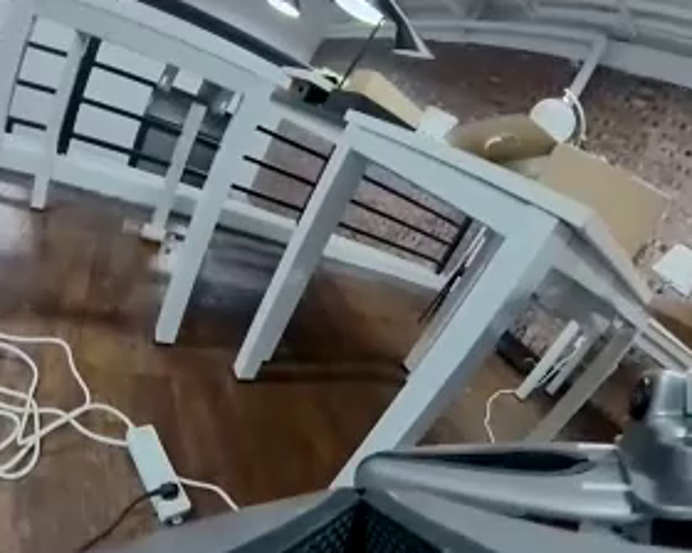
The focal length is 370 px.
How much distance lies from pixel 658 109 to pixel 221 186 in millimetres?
2979

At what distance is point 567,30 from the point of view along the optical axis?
8.488ft

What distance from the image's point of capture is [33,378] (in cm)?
64.0

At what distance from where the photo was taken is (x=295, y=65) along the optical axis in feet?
5.879

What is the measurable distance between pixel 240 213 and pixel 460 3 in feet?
11.516

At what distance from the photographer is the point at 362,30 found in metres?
5.230

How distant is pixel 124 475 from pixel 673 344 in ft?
6.526

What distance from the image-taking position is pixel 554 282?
557 millimetres

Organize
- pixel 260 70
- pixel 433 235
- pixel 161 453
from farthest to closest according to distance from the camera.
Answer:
pixel 433 235
pixel 260 70
pixel 161 453

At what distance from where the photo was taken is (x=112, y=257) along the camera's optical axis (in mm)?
1206

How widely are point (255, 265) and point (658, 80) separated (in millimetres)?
3080

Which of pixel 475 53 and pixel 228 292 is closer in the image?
pixel 228 292

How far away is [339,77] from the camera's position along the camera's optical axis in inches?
49.29

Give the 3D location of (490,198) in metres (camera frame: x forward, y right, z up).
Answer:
(0.481, 0.194, 0.107)

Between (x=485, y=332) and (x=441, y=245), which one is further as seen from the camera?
(x=441, y=245)

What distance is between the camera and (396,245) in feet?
9.033

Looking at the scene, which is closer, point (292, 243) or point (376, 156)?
point (376, 156)

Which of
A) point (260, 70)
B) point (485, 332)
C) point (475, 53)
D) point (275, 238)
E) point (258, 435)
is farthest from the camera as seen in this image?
point (475, 53)

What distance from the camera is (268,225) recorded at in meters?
2.180

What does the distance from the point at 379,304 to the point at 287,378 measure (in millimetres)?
1060

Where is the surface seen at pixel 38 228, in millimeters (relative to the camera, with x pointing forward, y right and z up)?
(1114, -1094, 189)

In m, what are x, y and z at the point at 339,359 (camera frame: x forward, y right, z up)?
(1.357, -0.024, -0.308)

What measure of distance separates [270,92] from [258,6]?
5.934 metres
